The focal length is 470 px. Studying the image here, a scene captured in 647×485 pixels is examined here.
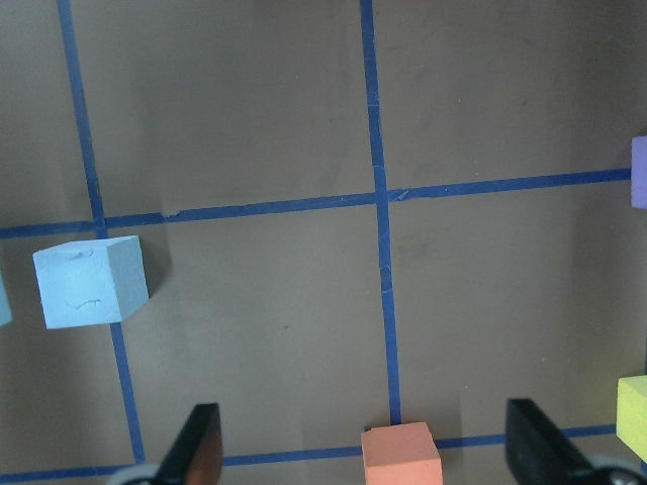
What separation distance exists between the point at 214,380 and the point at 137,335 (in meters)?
0.080

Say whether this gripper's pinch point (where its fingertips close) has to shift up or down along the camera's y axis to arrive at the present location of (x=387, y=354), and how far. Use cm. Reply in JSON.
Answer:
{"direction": "down", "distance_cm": 4.4}

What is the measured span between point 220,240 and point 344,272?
0.111 m

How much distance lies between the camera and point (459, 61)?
0.380 meters

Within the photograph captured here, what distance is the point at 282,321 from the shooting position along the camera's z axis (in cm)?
42.1

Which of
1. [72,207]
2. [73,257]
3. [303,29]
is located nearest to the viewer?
[73,257]

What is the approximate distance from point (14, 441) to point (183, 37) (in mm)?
403

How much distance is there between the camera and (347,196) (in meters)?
0.400

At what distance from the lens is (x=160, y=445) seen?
17.47 inches

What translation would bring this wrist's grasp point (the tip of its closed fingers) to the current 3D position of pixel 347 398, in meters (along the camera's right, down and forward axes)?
(0.008, 0.087, 0.274)

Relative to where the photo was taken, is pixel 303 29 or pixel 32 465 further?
pixel 32 465

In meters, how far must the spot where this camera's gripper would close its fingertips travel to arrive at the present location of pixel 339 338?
0.265

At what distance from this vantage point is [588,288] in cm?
41.5

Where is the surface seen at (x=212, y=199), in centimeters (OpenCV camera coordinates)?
(-9.6, -3.7, 40.1)

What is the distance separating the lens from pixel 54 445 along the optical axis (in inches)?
17.48

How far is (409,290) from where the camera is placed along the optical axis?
41.6 centimetres

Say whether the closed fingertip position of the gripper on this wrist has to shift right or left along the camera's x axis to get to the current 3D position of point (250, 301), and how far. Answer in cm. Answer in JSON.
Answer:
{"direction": "left", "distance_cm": 7.9}

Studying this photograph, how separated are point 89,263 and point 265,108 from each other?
18.2cm

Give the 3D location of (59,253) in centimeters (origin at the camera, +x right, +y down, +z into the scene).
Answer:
(-19.7, 0.8, 34.8)

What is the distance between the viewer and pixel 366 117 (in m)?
0.388

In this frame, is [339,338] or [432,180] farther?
[339,338]

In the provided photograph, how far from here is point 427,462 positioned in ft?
1.247

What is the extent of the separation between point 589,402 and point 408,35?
1.202ft

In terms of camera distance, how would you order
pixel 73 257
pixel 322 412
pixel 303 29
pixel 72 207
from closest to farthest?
pixel 73 257 → pixel 303 29 → pixel 72 207 → pixel 322 412

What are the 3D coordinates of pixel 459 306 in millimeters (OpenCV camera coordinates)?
(119, 57, 418)

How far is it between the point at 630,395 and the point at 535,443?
36.8 cm

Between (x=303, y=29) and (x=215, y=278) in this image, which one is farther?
(x=215, y=278)
